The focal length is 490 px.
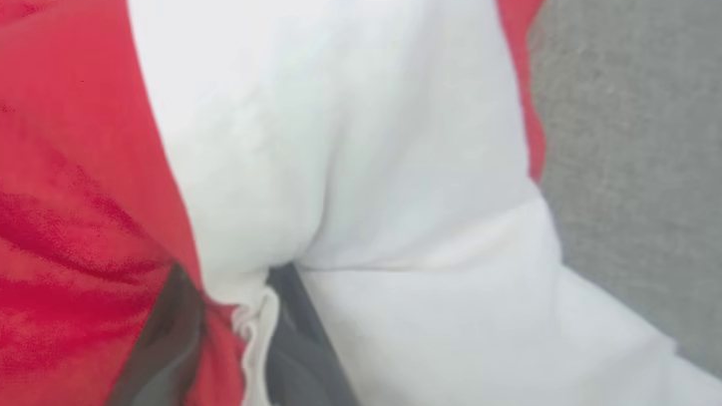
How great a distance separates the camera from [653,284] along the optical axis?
140mm

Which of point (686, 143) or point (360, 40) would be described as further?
point (686, 143)

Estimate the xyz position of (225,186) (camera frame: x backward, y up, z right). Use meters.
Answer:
(-0.083, 0.003, -0.024)

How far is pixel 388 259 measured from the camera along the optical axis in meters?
0.097

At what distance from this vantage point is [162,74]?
3.16 inches

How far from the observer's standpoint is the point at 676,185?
0.148 meters

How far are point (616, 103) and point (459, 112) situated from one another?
0.256 ft

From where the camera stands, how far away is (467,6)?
93 mm

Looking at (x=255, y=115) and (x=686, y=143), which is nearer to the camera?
(x=255, y=115)

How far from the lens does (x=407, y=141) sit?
90mm

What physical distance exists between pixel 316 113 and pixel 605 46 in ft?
0.354

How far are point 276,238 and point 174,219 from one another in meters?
0.019

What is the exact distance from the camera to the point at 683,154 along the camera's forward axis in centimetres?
15.0

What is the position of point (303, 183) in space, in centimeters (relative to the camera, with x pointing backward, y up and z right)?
(-8.5, 0.4, -1.0)

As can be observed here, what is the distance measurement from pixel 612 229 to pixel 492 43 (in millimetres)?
72

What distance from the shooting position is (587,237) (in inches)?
5.55

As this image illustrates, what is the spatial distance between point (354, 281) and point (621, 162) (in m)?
0.092

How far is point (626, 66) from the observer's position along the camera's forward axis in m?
0.155

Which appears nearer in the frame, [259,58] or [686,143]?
[259,58]

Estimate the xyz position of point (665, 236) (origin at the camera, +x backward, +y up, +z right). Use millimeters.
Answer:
(-144, -9, 78)
